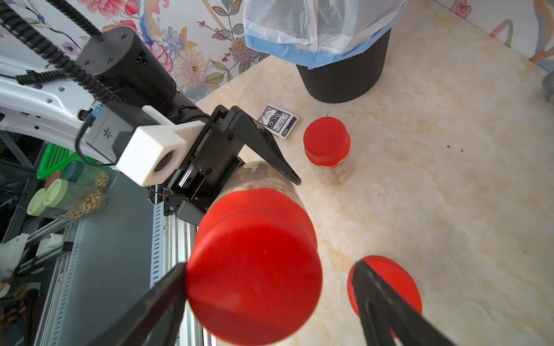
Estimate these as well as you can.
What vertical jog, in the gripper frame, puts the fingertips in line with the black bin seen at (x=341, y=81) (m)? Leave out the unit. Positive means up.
0.056
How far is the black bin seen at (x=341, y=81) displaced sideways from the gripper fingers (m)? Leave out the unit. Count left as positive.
-0.140
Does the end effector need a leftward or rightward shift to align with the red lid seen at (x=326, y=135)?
right
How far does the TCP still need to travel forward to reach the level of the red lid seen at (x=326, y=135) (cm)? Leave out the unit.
22.1
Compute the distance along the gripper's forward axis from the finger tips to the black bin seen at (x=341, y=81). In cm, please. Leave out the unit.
36.1
